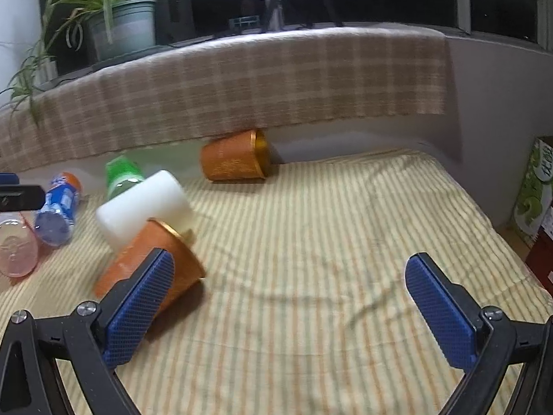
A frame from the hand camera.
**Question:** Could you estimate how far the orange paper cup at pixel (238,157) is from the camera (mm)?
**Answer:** The camera is 360mm from the orange paper cup at pixel (238,157).

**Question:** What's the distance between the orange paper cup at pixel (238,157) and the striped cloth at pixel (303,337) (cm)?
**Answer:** Roughly 24.0cm in a straight line.

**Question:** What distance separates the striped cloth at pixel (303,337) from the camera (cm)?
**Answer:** It's 18.1cm away.

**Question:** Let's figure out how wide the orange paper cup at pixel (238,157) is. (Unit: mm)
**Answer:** Roughly 60mm.

